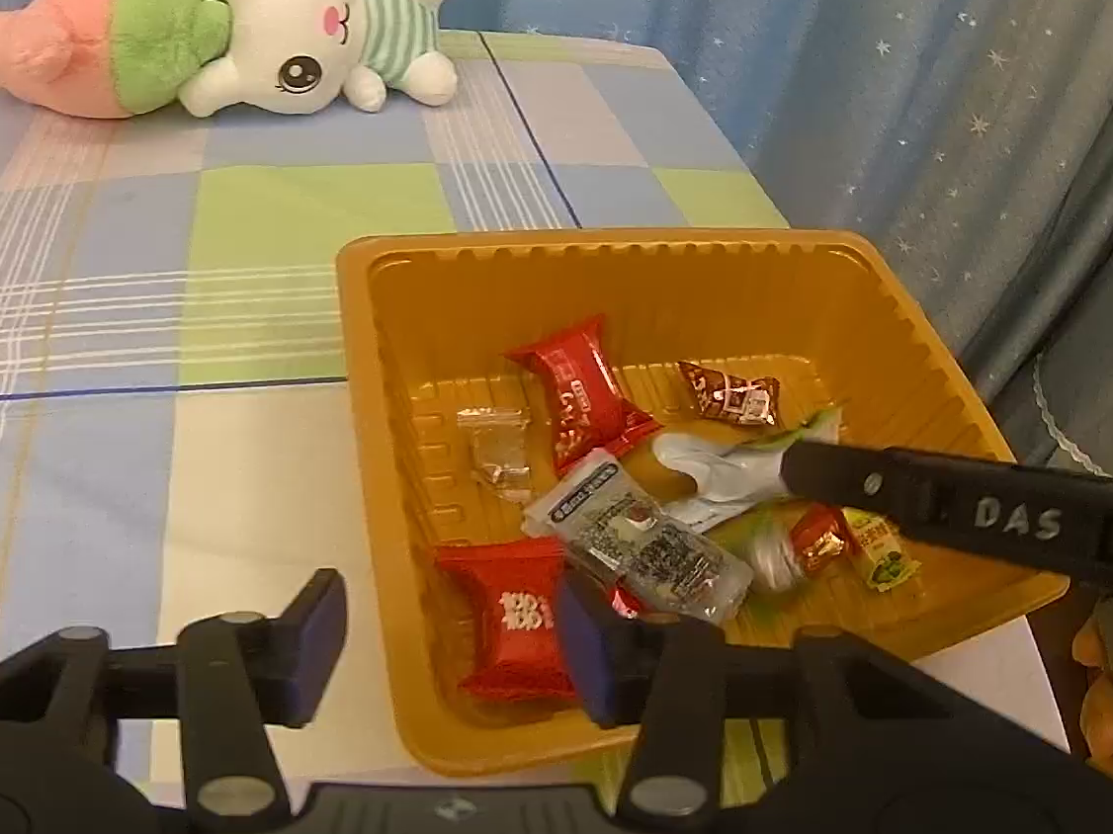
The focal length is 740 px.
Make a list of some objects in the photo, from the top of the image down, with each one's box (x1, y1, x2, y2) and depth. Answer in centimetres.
- orange plastic basket: [338, 229, 1066, 776]; 32.1 cm
- red snack packet: [506, 316, 661, 474]; 30.3 cm
- brown candy wrapper: [677, 361, 780, 426]; 32.9 cm
- clear plastic snack packet: [457, 407, 533, 504]; 31.1 cm
- clear plastic snack packet: [524, 449, 752, 624]; 27.6 cm
- red snack packet: [436, 538, 575, 701]; 24.9 cm

